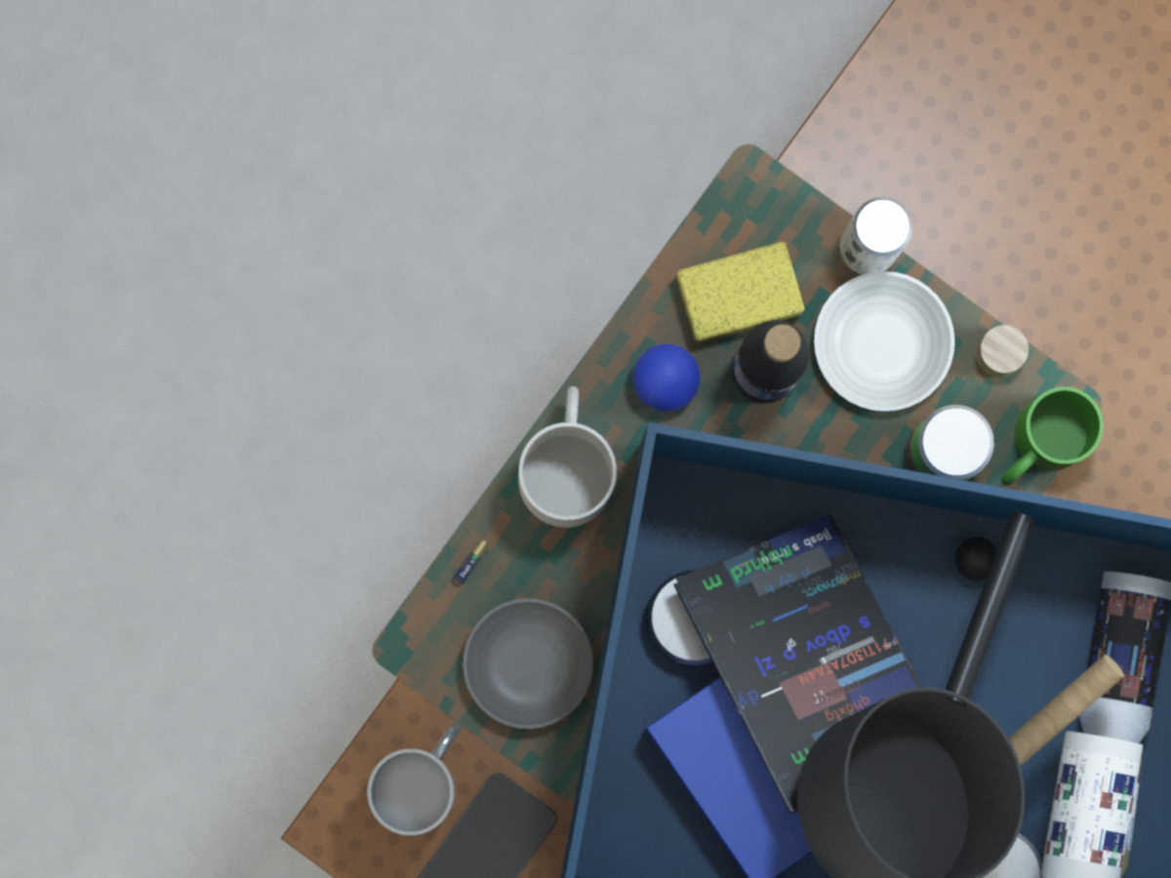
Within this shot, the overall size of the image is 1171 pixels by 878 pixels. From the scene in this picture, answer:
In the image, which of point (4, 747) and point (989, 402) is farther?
point (4, 747)

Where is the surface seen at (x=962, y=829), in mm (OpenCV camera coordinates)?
(326, 338, 3290)

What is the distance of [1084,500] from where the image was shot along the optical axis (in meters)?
3.453

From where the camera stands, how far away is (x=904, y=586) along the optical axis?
3.439 metres

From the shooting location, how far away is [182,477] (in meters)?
4.328

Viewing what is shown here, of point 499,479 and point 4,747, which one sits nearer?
point 499,479

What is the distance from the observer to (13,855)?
4287 mm

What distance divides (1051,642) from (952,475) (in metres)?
0.211

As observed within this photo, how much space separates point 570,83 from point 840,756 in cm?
139.7

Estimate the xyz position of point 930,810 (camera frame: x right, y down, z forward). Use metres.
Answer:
(0.297, 0.320, 3.283)

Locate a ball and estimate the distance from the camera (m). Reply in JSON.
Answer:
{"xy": [666, 378], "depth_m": 3.393}

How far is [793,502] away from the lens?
344.4 centimetres

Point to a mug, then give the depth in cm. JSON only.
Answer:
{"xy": [414, 787], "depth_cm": 341.4}

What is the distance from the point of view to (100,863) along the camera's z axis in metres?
4.288

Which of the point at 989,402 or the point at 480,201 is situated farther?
the point at 480,201

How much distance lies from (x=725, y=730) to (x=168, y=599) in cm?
112.0

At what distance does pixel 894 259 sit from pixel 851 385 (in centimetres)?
13.0

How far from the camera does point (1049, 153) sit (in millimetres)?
3480

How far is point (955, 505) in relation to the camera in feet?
11.133
